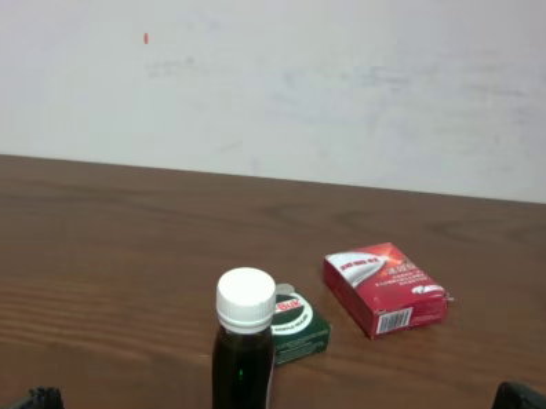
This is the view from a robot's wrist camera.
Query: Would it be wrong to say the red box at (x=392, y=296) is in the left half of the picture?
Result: yes
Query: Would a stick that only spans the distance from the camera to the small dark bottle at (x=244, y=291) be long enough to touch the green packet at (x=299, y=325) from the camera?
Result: no
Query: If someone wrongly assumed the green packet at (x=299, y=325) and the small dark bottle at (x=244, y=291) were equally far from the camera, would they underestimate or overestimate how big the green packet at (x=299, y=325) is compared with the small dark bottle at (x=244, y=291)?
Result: underestimate
